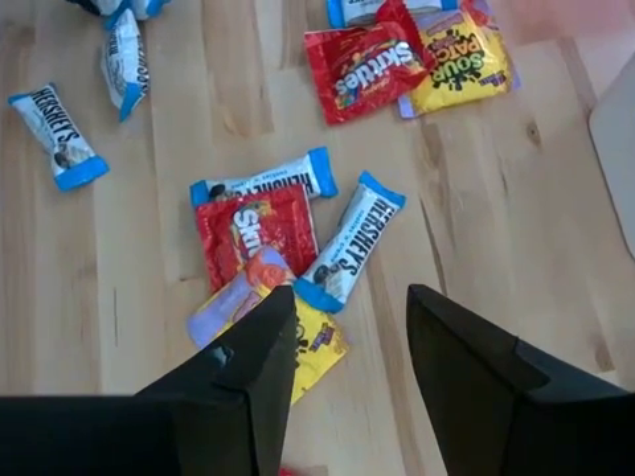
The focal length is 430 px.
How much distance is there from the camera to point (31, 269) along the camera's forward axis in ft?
0.955

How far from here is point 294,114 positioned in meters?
0.301

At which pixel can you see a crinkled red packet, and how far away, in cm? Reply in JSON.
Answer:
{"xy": [363, 69], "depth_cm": 28.8}

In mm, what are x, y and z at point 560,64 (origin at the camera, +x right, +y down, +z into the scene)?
(168, -120, 293)

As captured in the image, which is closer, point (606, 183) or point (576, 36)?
point (606, 183)

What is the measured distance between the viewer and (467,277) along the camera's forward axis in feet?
0.872

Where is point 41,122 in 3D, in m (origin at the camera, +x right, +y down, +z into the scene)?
(-0.195, -0.082, 0.301)

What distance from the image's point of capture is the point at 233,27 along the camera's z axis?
12.71 inches

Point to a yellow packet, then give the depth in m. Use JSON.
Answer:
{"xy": [466, 56], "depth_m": 0.281}

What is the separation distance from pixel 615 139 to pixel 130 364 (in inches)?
12.93

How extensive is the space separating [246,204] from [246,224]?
13mm

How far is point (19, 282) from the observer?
0.290 metres

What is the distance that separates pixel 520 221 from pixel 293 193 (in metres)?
0.146

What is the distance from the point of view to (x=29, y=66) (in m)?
0.330

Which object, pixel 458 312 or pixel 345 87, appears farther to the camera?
pixel 345 87

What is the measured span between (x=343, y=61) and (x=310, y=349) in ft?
0.633

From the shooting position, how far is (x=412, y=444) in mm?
247

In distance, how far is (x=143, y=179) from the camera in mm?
300

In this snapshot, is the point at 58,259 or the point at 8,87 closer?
the point at 58,259
